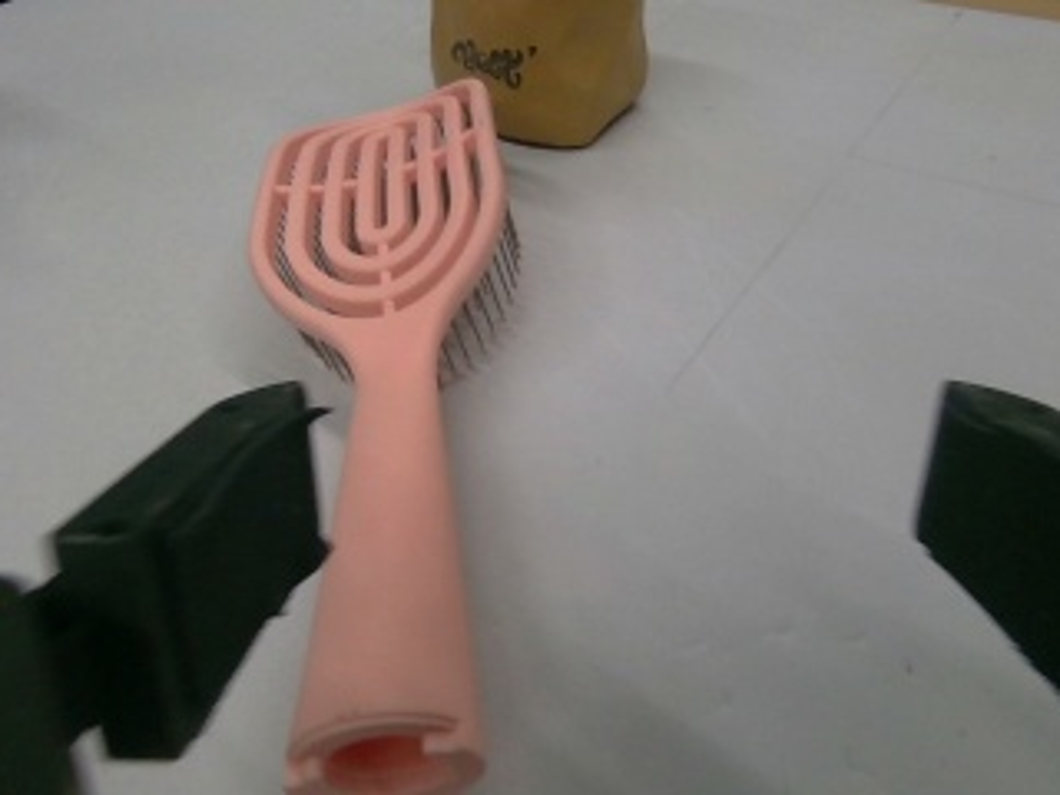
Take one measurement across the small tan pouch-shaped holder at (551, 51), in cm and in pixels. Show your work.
Physical size ≈ 8.1 cm
Edges: (435, 74), (644, 74)
Apparent size = 644 - 435 = 209 px
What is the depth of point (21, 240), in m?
0.263
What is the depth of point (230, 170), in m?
0.286
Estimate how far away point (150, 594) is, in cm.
6.2
